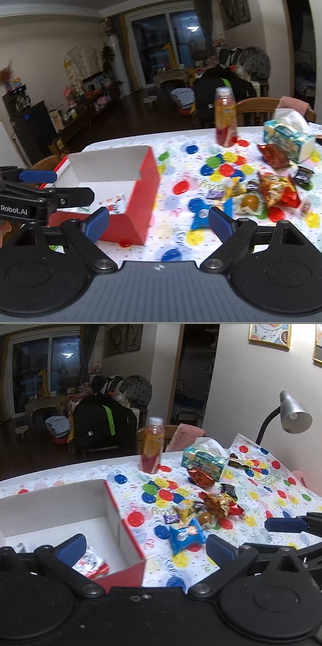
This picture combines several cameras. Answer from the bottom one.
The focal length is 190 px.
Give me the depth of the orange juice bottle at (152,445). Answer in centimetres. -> 56.4 centimetres
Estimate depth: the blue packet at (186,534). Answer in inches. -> 15.1 inches
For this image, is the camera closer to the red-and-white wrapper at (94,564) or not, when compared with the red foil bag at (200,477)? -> Yes
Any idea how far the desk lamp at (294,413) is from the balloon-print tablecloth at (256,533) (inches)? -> 17.6 inches
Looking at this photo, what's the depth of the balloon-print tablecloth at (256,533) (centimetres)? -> 45.6 centimetres
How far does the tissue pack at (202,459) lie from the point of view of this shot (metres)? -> 0.633 metres
